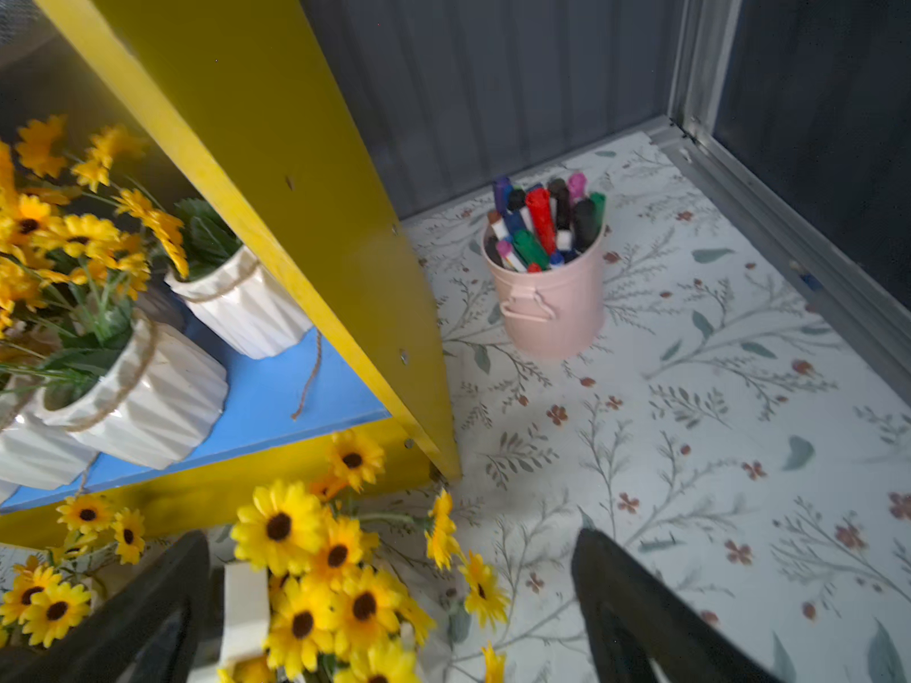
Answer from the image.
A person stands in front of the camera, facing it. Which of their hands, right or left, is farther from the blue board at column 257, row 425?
left

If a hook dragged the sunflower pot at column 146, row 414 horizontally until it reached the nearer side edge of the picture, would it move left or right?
left

